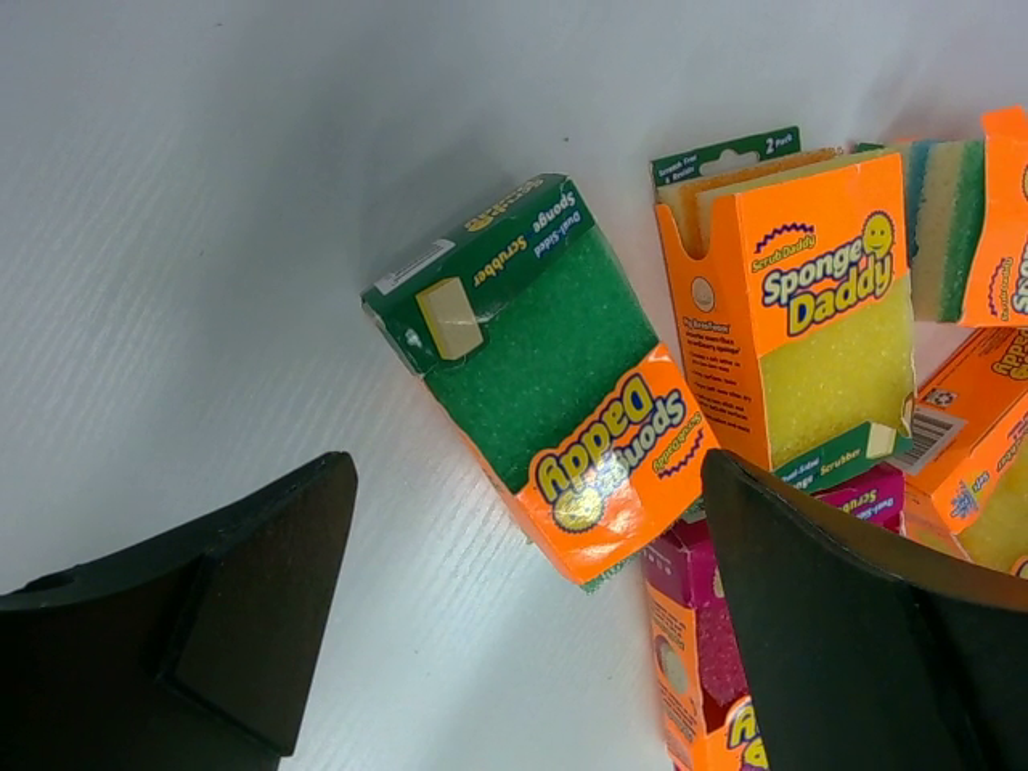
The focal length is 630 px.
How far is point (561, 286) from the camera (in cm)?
18.8
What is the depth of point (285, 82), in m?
0.198
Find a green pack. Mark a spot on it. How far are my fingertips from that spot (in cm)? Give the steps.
Where the fingertips would meet: at (526, 467), depth ≈ 14.9 cm
Green pack: at (546, 355), depth ≈ 19.3 cm
Forward = object depth − fingertip depth = 19.3 − 14.9 = 4.4 cm
Right of the fingertips ≈ 0.7 cm
Down from the fingertips ≈ -2.9 cm
Straight-line distance = √(forward² + right² + down²) = √(4.4² + 0.7² + (-2.9)²) = 5.3 cm
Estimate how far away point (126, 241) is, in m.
0.194
